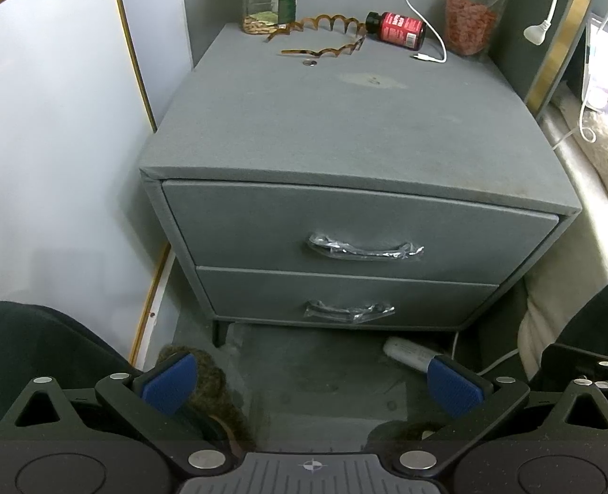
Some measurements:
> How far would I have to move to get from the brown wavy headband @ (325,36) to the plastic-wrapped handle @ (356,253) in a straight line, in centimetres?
They're about 31.5 cm apart.
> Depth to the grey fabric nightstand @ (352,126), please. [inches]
Roughly 13.9 in from the viewpoint.
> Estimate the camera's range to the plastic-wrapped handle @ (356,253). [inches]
The camera is 16.5 in from the plastic-wrapped handle @ (356,253).
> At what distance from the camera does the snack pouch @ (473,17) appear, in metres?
0.396 m from the camera.
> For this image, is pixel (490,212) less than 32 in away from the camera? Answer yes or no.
yes
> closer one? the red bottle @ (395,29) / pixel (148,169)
Pixel (148,169), I think.
